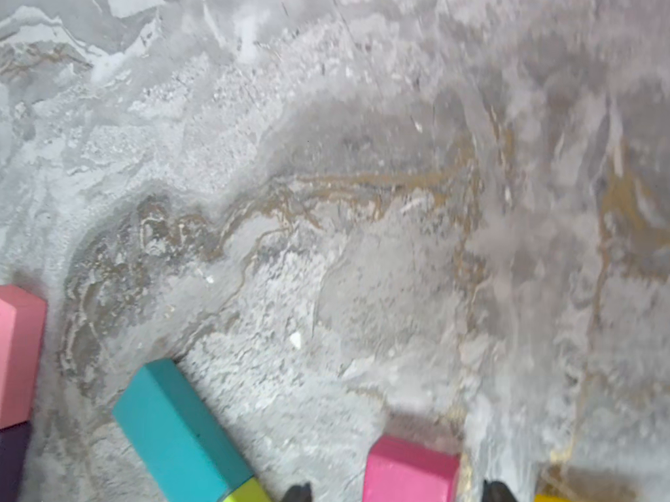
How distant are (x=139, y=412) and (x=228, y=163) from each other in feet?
0.333

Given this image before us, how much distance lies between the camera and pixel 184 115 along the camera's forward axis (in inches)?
7.84

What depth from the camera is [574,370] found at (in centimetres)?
12.4

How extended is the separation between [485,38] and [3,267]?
0.868 ft

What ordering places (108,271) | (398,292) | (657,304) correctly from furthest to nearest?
(108,271) > (398,292) > (657,304)

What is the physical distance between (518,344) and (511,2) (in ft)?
0.331

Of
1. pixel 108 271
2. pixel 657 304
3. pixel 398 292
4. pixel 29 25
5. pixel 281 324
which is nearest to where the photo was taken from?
pixel 657 304

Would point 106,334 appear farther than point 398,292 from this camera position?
Yes

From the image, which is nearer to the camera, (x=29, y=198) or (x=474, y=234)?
(x=474, y=234)

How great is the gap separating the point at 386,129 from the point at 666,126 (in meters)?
0.086

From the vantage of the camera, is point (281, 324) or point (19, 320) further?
point (19, 320)

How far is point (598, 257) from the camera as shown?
12.1cm

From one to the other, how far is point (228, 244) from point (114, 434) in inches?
4.27

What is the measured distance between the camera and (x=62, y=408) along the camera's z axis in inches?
9.52

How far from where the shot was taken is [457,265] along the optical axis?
14.2cm

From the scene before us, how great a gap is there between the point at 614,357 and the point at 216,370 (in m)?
0.151

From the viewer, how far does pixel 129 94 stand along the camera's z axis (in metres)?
0.215

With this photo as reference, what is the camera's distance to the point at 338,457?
0.541 ft

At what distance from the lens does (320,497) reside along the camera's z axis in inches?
6.65

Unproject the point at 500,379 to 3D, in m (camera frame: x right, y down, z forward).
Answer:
(0.054, 0.039, 0.135)

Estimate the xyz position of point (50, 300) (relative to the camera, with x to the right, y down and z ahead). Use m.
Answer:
(-0.139, 0.024, 0.244)

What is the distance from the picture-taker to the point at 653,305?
4.47 inches

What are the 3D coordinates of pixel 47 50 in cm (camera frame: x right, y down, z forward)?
(-13.8, -9.1, 24.2)
